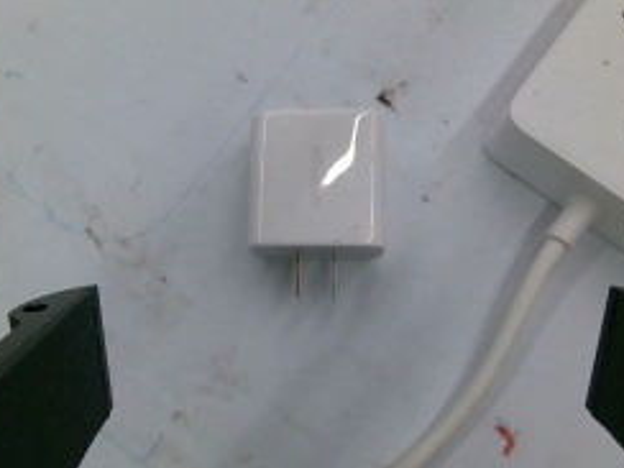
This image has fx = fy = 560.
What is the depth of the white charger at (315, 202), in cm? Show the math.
Physical size ~ 4.4 cm
Opposite edges: (251, 202), (382, 202)
Apparent size = 382 - 251 = 131 px
Distance from the camera = focal length * physical size / apparent size = 560 * 4.4 / 131 = 18.8 cm
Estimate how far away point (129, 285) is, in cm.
21.5
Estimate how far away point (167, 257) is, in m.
0.216
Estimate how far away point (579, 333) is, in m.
0.202
